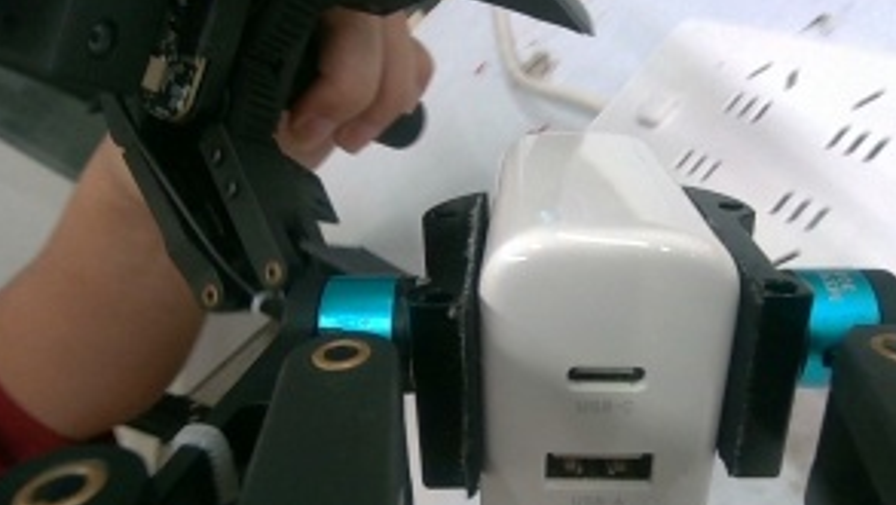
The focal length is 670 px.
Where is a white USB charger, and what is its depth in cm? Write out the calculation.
Location: (610, 359)
Edges: (483, 350), (730, 363)
Apparent span = √((730 - 483)² + (363 - 350)²) = 247 px
Real span ≈ 3.3 cm
Depth = focal length × real span / apparent span = 670 × 3.3 / 247 = 9.0 cm
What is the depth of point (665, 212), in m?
0.09
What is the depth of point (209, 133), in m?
0.18
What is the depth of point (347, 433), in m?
0.06
